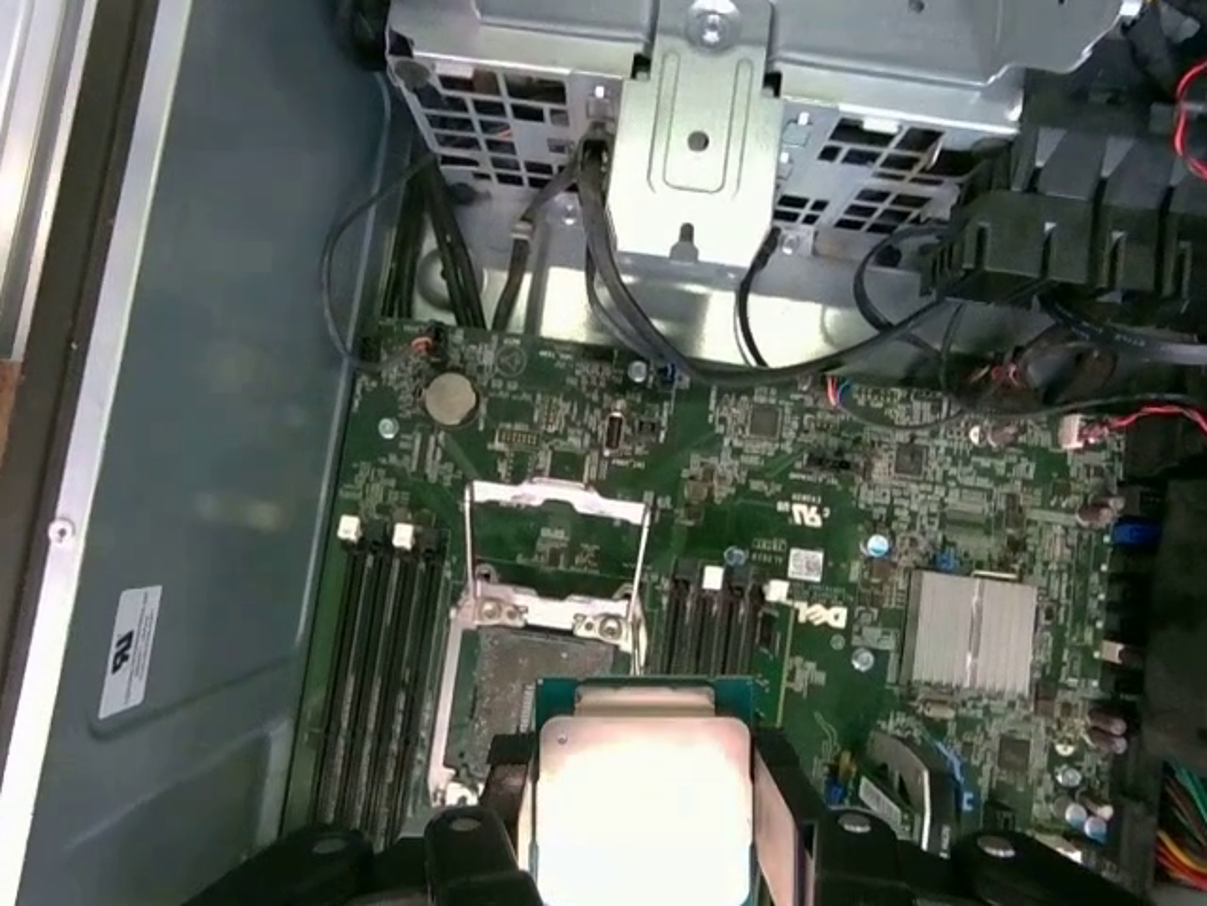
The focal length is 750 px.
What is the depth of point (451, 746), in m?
0.283
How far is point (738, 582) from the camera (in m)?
0.271
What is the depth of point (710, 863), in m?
0.147
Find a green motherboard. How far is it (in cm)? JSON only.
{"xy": [902, 584], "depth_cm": 28.8}
